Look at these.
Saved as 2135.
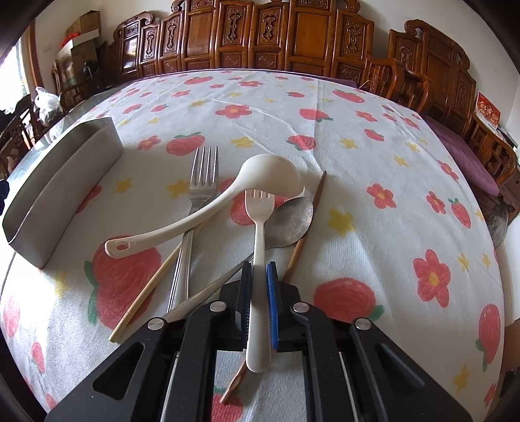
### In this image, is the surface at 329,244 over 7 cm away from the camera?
yes

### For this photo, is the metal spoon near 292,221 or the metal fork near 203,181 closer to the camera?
The metal spoon is in front.

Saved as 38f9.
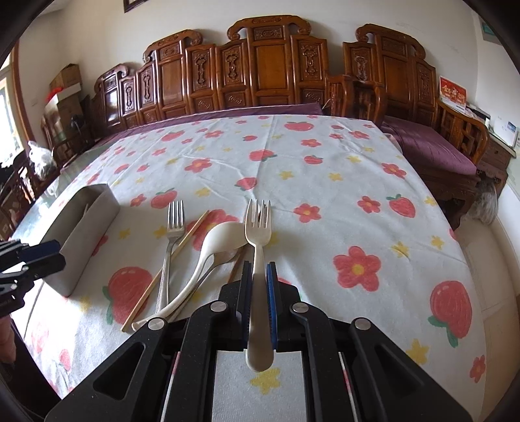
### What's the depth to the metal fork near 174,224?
Looks like 25.9 cm.

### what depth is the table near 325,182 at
I'd estimate 29.7 cm.

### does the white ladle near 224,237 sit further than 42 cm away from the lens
no

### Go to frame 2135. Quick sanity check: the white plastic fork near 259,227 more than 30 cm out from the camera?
no

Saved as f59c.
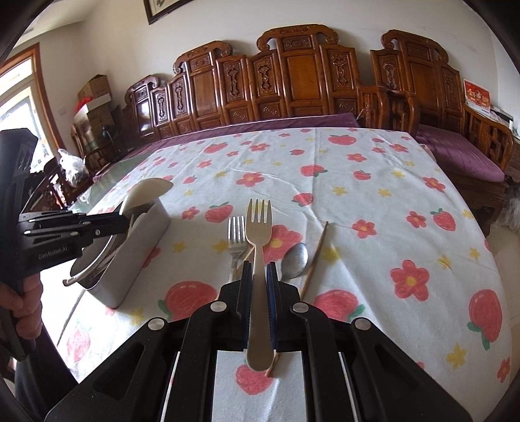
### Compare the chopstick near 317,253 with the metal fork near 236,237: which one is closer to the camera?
That's the chopstick.

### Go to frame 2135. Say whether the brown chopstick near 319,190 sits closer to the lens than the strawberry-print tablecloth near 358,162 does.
yes

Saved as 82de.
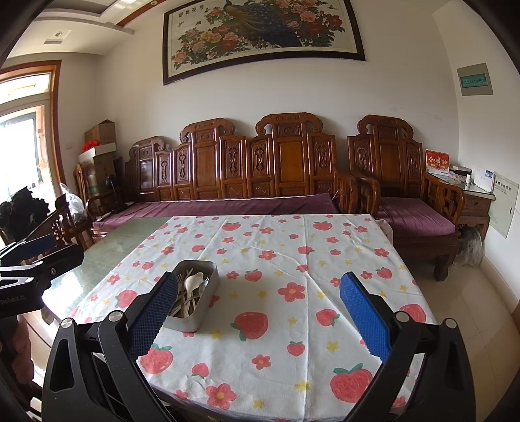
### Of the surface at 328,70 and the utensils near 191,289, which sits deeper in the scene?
The farther one is the surface at 328,70.

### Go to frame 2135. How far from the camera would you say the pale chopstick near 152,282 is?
11.9 cm.

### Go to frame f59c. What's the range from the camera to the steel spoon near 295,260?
Looks like 22.3 cm.

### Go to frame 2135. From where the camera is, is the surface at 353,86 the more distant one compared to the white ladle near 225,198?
yes

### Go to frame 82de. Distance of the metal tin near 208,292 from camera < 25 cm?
no

